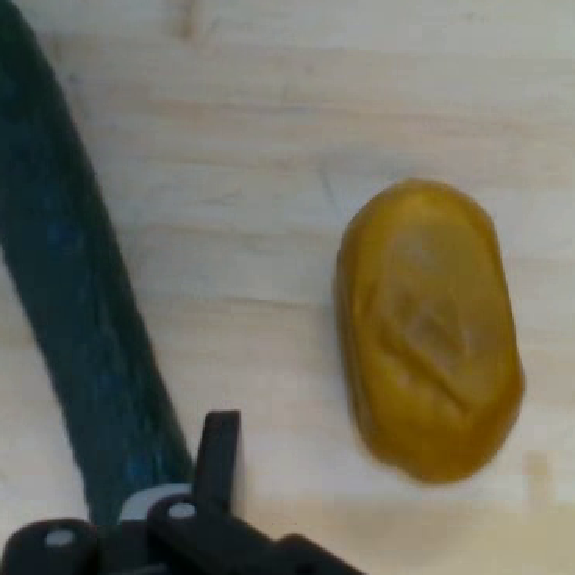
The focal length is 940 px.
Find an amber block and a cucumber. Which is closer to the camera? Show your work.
Amber block: pixel (428, 327), depth ≈ 27.2 cm
Cucumber: pixel (46, 235), depth ≈ 32.2 cm
Depths: 27.2 < 32.2
Answer: amber block
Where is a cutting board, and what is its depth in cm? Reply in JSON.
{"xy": [242, 105], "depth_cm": 36.0}
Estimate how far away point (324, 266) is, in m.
0.342
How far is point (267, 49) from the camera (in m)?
0.363
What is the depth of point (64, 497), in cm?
34.0
